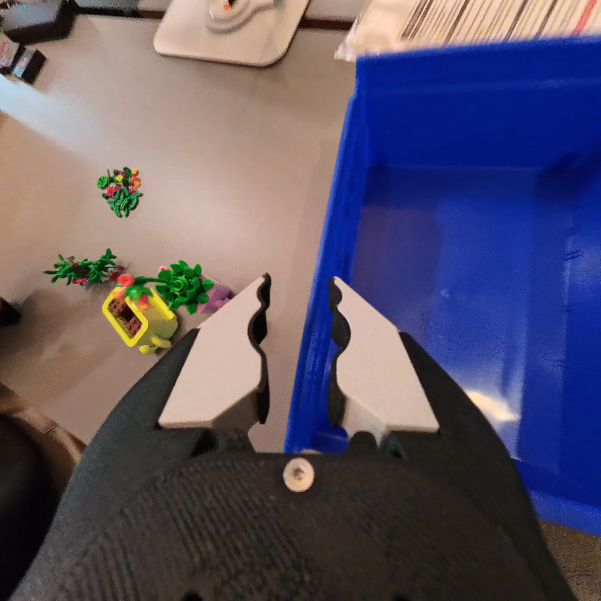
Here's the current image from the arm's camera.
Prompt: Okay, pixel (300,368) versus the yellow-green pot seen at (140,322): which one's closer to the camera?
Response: pixel (300,368)

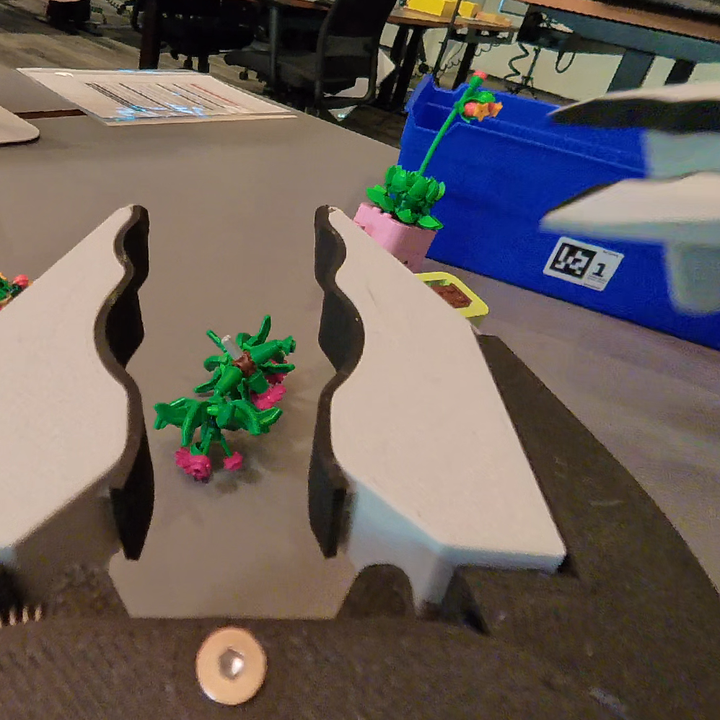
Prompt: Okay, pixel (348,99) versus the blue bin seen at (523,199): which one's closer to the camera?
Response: the blue bin seen at (523,199)

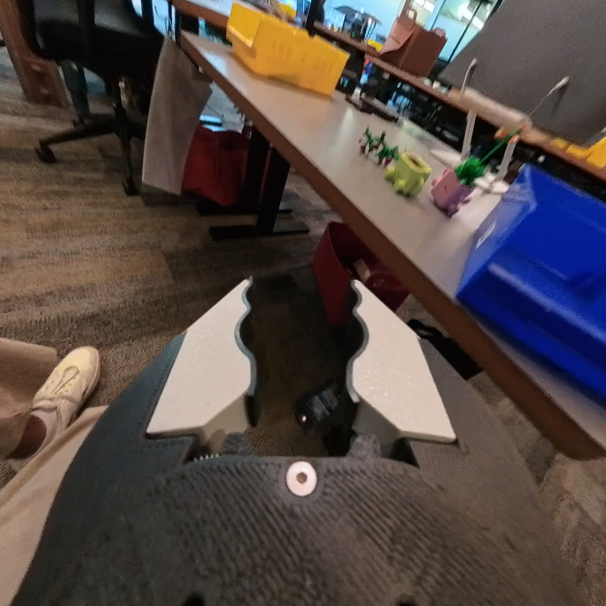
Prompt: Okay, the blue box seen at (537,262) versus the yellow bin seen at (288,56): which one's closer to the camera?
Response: the blue box

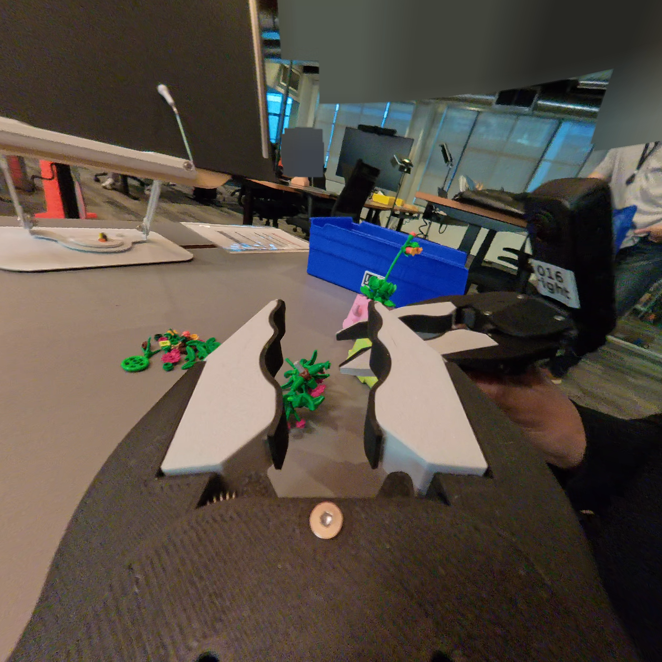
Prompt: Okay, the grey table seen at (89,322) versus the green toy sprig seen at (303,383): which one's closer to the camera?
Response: the green toy sprig

